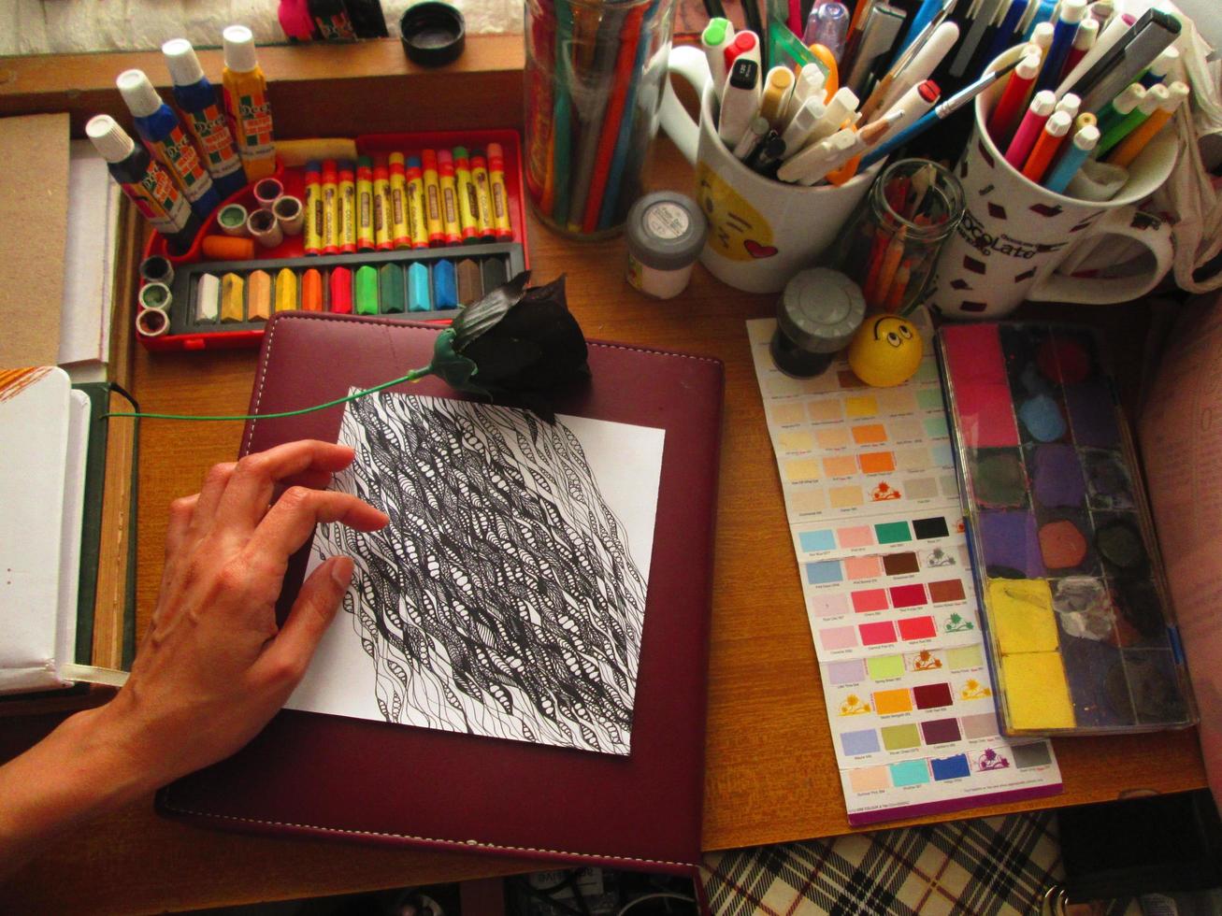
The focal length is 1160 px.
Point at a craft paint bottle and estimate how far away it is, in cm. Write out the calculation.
Pixel: (204, 118)
Opposite edges: (172, 38), (235, 193)
Size in the image = sqrt((235 - 172)^2 + (193 - 38)^2) = 167 px
True size: about 9.2 cm
Depth = focal length * true size / size in the image = 1160 * 9.2 / 167 = 63.9 cm
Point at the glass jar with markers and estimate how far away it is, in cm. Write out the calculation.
Pixel: (900, 234)
Opposite edges: (868, 307), (932, 163)
Size in the image = sqrt((932 - 868)^2 + (307 - 163)^2) = 158 px
True size: about 8.5 cm
Depth = focal length * true size / size in the image = 1160 * 8.5 / 158 = 62.4 cm
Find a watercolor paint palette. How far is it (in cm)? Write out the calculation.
Pixel: (1059, 536)
Opposite edges: (1005, 327), (1111, 731)
Size in the image = sqrt((1111 - 1005)^2 + (731 - 327)^2) = 418 px
True size: about 22.7 cm
Depth = focal length * true size / size in the image = 1160 * 22.7 / 418 = 63.0 cm
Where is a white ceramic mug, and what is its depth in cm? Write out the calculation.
Pixel: (1042, 230)
Opposite edges: (943, 250), (1169, 225)
Size in the image = sqrt((1169 - 943)^2 + (250 - 225)^2) = 227 px
True size: about 11.7 cm
Depth = focal length * true size / size in the image = 1160 * 11.7 / 227 = 59.8 cm
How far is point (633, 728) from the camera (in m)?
0.567
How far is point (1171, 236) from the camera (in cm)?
59.3
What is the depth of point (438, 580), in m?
0.583
